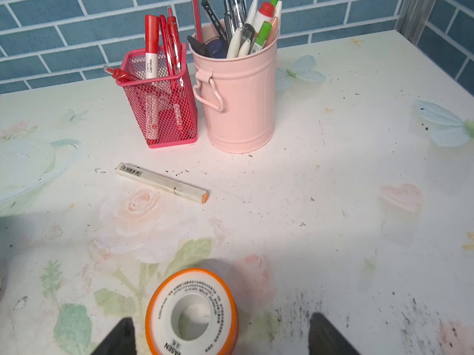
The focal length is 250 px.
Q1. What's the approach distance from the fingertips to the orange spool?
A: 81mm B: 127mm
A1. A

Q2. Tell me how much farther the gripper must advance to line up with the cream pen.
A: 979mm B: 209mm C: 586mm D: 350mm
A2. B

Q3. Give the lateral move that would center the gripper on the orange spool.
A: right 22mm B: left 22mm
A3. B

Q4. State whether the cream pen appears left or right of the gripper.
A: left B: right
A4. A

